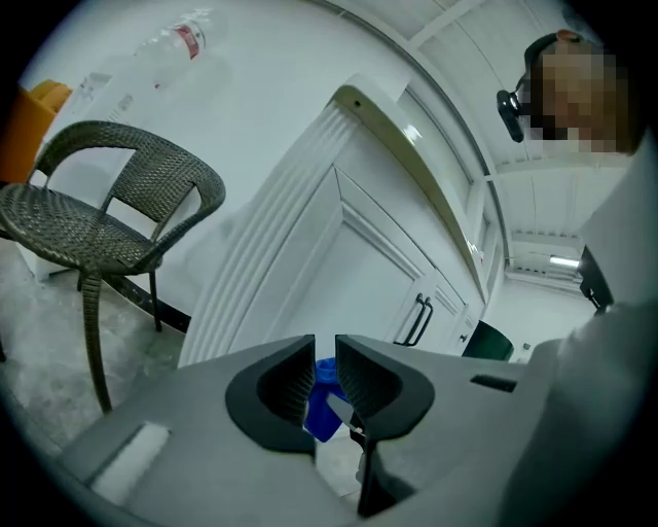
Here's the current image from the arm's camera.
Estimate the distance between the camera and point x=249, y=156. A rough figure will do. Spell it out.
Answer:
one hundred forty-two millimetres
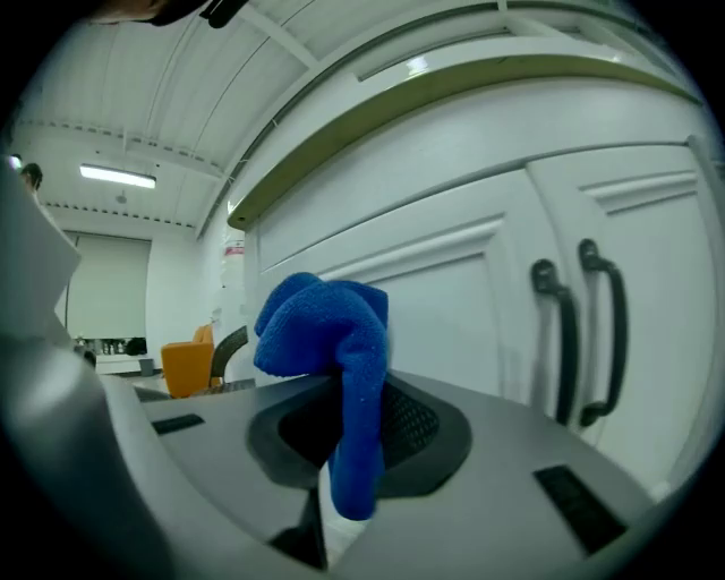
Estimate the distance between the camera and the bunched blue terry cloth located at x=327, y=327. A rough figure will do. Spell it out.
Answer:
eighty-three millimetres
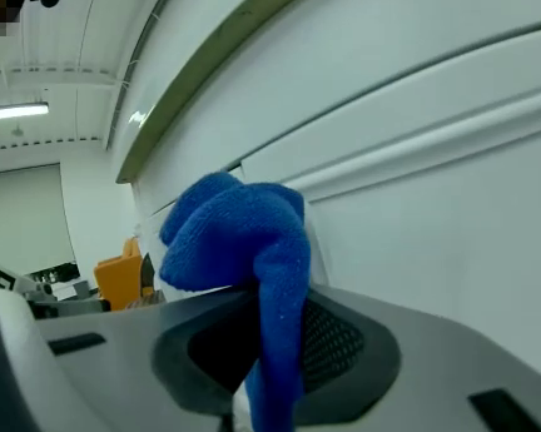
Estimate the distance between the camera and point x=159, y=144. A rough figure will do. Spell it out.
Answer:
two hundred forty-two millimetres
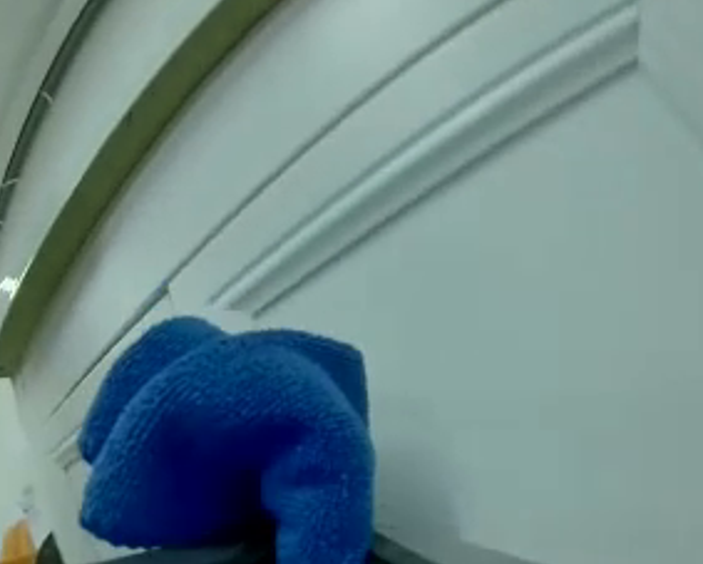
Estimate the distance between the camera and the cloth located at x=274, y=463. A rough figure will do. Spell it out.
Answer:
seventy-nine millimetres
